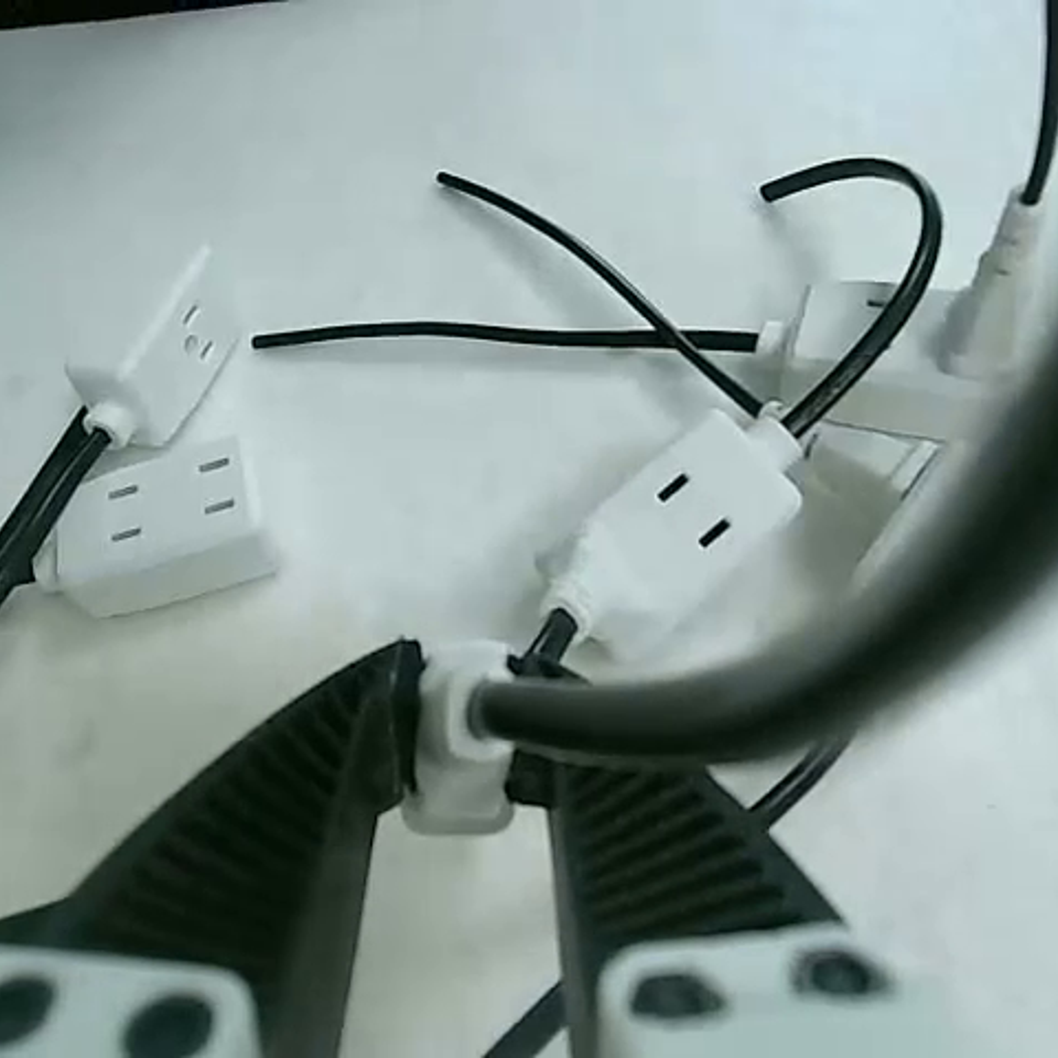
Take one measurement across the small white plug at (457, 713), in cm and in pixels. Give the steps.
Real size ≈ 2.4 cm
Endpoints: (457, 646), (457, 834)
Apparent size = 834 - 646 = 188 px
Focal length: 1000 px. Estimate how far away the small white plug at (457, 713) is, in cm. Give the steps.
Depth = focal length * real size / apparent size = 1000 * 2.4 / 188 = 12.8 cm
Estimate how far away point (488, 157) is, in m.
0.29
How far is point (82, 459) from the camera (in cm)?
23.5
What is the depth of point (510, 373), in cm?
25.2
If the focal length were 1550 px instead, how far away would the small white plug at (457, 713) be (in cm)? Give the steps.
Depth = focal length * real size / apparent size = 1550 * 2.4 / 188 = 19.8 cm
